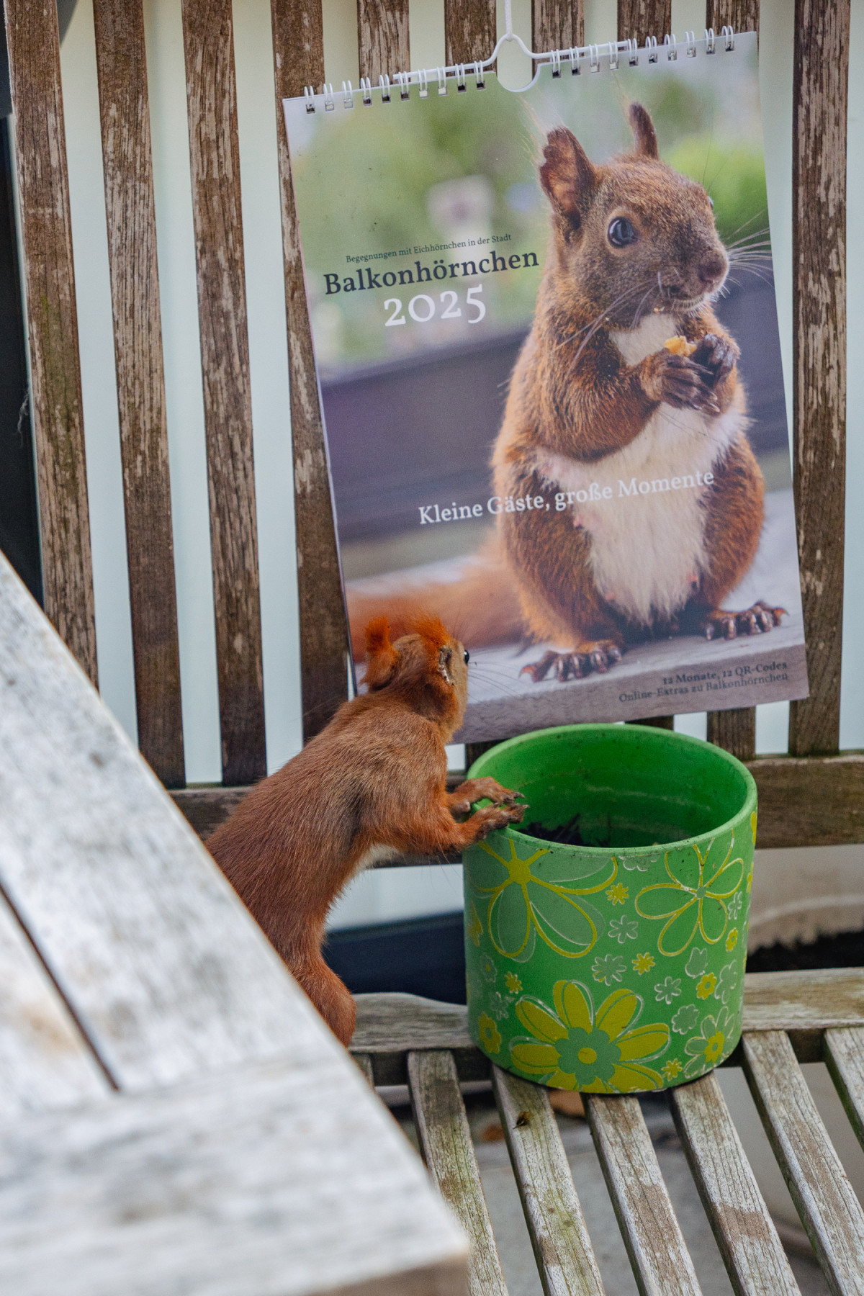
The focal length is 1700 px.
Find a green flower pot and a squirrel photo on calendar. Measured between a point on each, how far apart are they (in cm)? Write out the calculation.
Green flower pot: pixel (612, 909), depth ≈ 69.3 cm
Squirrel photo on calendar: pixel (560, 376), depth ≈ 75.6 cm
Offset across the image ≈ 22.8 cm
Depth offset = 75.6 − 69.3 = 6.3 cm
Straight-line distance = √(offset across the image² + depth offset²) = √(22.8² + 6.3²) = 23.7 cm
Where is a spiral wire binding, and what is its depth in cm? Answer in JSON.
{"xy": [541, 58], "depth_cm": 72.0}
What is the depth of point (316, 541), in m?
0.77
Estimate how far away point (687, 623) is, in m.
0.79
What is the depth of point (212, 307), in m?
0.75
